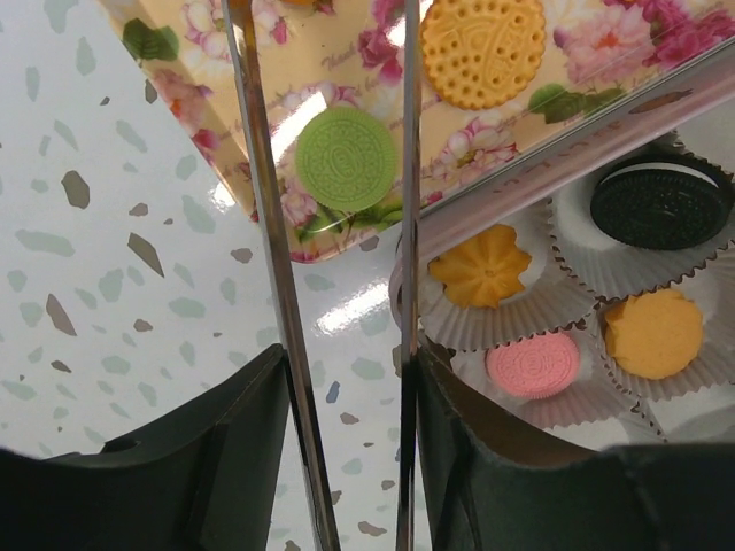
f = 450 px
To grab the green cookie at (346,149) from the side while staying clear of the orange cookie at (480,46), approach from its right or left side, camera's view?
left
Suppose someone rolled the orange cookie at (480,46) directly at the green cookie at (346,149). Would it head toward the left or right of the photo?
left
